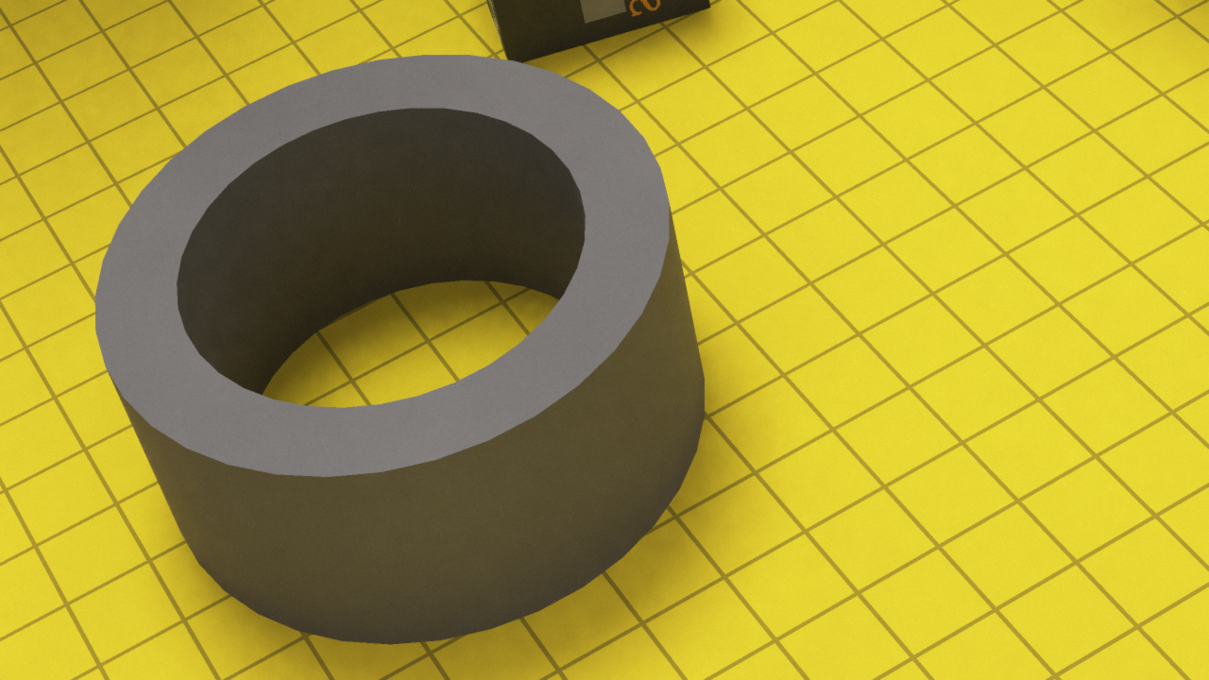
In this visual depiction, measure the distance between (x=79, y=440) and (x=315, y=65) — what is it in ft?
0.374

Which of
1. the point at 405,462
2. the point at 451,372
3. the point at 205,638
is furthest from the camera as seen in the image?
the point at 451,372

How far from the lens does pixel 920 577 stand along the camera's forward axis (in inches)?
17.80

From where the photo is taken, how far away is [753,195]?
52.5cm

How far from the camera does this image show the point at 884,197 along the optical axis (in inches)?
20.40

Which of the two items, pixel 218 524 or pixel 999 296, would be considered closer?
pixel 218 524

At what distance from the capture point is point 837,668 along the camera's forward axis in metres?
0.442

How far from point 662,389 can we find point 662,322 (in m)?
0.013

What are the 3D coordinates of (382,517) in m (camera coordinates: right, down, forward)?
(-0.038, 0.030, 0.434)

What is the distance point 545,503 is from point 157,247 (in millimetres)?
91

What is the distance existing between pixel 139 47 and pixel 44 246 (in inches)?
2.55

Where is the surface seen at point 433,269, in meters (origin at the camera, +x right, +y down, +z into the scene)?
(-0.035, -0.014, 0.520)

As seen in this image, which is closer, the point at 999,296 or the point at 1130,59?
the point at 999,296

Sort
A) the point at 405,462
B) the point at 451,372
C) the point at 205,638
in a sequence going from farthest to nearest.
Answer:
1. the point at 451,372
2. the point at 205,638
3. the point at 405,462

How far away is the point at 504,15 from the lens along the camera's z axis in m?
0.554

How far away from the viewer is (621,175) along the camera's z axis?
18.30 inches

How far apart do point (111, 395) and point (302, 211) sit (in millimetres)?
58

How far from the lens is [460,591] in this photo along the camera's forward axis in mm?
451

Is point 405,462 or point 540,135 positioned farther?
point 540,135

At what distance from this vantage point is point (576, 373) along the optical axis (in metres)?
0.433

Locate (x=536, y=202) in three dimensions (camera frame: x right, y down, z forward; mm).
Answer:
(-13, -27, 493)

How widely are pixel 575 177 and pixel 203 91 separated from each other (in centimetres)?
14.2

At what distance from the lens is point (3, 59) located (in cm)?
59.7
